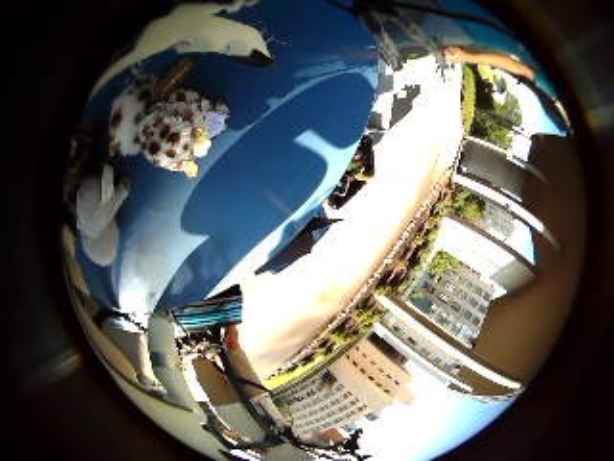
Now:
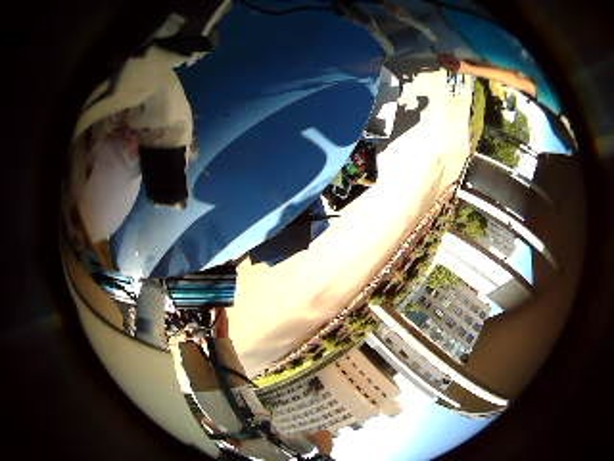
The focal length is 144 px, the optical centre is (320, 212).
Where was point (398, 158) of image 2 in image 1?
[394, 147]
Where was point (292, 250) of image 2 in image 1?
[295, 255]
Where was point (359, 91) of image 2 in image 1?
[359, 83]
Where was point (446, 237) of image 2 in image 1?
[445, 222]
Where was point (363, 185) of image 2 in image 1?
[361, 180]
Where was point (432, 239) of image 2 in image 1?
[432, 225]
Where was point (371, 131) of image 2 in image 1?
[371, 127]
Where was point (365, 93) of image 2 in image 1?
[365, 85]
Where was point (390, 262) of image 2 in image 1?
[392, 252]
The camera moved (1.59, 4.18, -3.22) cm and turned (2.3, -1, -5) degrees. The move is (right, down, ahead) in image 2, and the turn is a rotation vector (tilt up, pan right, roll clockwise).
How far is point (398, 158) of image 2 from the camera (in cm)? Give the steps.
In image 1: (394, 147)
Lens distortion: too large to triangulate
Estimated depth ≈ 191.4 cm
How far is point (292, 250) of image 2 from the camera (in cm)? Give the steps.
In image 1: (295, 255)
Lens distortion: small
Without the rotation = (295, 255) rotated by (-2.3, 1, 5) degrees = (293, 259)
Parallax in y = 259 − 250 = 9 px, too small to triangulate
Estimated depth ≈ 79.2 cm
